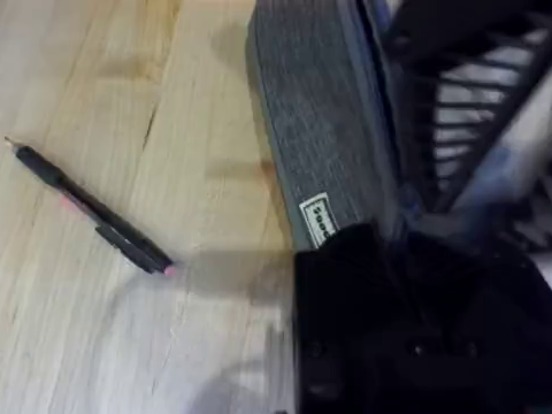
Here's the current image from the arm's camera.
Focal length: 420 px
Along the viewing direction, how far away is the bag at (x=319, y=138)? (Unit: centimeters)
21.3 centimeters
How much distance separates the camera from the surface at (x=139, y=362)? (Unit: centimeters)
25.5 centimeters
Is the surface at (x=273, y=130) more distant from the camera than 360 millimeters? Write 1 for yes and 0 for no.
0
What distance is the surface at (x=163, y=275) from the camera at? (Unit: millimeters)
267 millimeters
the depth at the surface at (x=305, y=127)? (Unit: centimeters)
21.8 centimeters
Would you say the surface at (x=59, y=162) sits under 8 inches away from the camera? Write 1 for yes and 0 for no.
0
